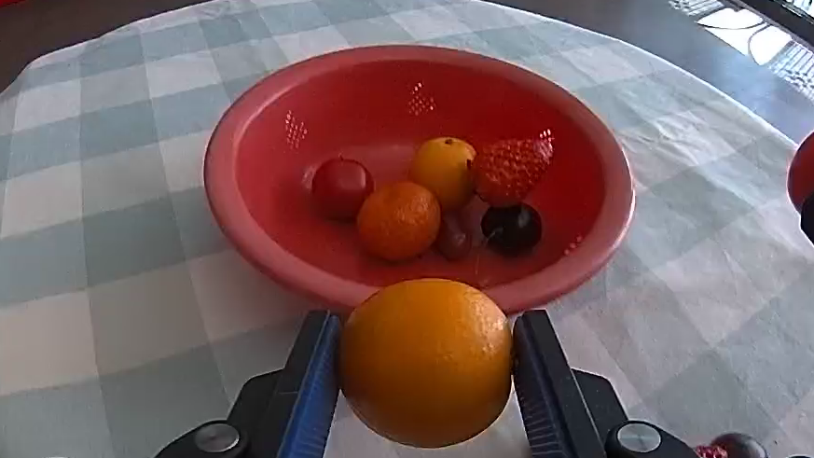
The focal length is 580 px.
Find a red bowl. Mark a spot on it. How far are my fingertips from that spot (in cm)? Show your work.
Where the fingertips would meet: pixel (423, 332), depth ~ 13.1 cm
Red bowl: pixel (367, 104), depth ~ 33.4 cm
Ahead = object depth - fingertip depth = 33.4 - 13.1 = 20.3 cm
Right of the fingertips ~ -3.3 cm
Down from the fingertips ~ -8.0 cm
Distance = sqrt(ahead**2 + right**2 + down**2) = sqrt(20.3**2 + (-3.3)**2 + (-8.0)**2) = 22.1 cm
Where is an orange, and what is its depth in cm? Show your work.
Position in the image: (424, 352)
Opposite edges: (339, 363), (511, 363)
Size in pixels = 511 - 339 = 172 px
Physical size ~ 3.4 cm
Distance = focal length * physical size / size in pixels = 580 * 3.4 / 172 = 11.5 cm
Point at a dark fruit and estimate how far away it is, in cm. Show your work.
Position in the image: (513, 229)
Opposite edges: (483, 233), (542, 227)
Size in pixels = sqrt((542 - 483)**2 + (233 - 227)**2) = 59 px
Physical size ~ 3.0 cm
Distance = focal length * physical size / size in pixels = 580 * 3.0 / 59 = 29.5 cm
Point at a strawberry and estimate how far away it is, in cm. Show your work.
Position in the image: (507, 167)
Opposite edges: (474, 176), (547, 169)
Size in pixels = sqrt((547 - 474)**2 + (176 - 169)**2) = 73 px
Physical size ~ 3.5 cm
Distance = focal length * physical size / size in pixels = 580 * 3.5 / 73 = 27.8 cm
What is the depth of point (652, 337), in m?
0.258
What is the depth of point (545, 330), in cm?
11.2
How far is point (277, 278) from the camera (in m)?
0.198
